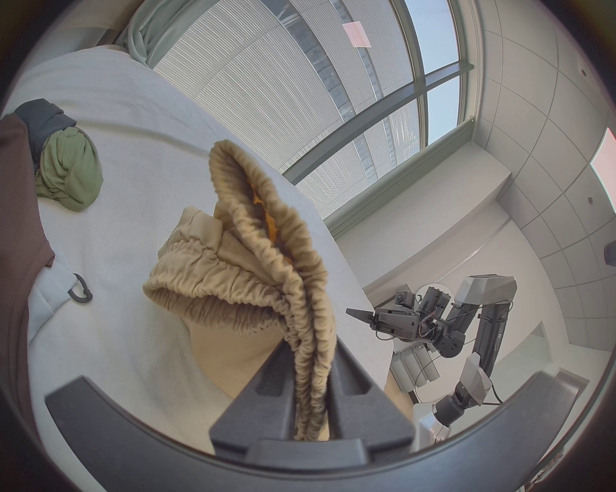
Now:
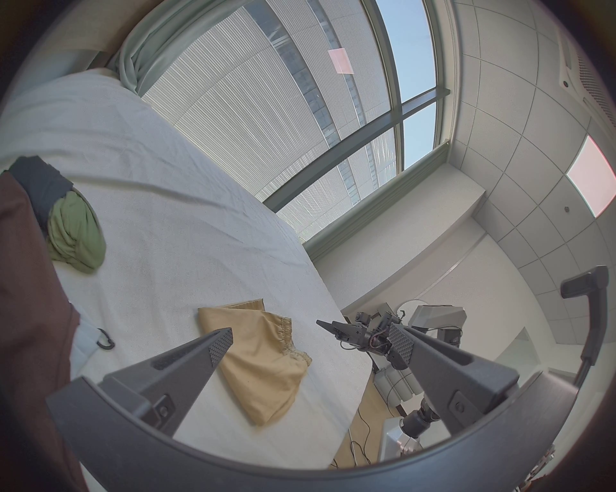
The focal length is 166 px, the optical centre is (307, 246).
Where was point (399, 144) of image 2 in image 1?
[422, 116]
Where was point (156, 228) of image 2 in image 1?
[165, 174]
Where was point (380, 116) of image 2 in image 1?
[400, 88]
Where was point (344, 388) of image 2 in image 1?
[371, 368]
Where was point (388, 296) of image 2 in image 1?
[407, 278]
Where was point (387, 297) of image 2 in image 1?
[406, 278]
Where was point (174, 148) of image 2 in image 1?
[188, 111]
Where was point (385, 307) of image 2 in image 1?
[407, 289]
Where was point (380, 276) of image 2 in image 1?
[402, 255]
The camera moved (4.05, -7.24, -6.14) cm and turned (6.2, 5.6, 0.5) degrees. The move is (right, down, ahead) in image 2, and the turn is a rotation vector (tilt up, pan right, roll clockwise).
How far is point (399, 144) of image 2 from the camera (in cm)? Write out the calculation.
Match in image 1: (422, 116)
Lens distortion: too large to triangulate
Estimated depth ≈ 167.6 cm
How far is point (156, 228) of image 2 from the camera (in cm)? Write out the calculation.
Match in image 1: (165, 174)
Lens distortion: too large to triangulate
Estimated depth ≈ 29.5 cm
